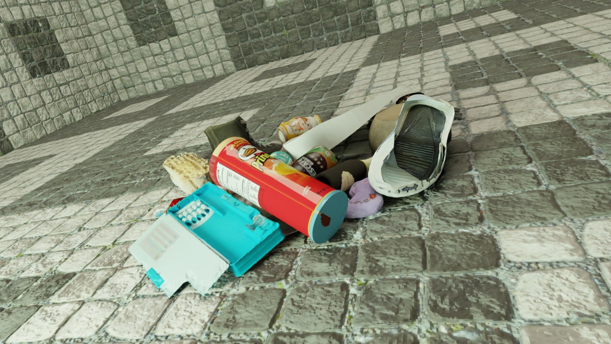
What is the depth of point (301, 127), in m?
1.065
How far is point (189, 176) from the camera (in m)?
0.990
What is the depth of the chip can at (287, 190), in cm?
66.3
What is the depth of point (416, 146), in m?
0.703
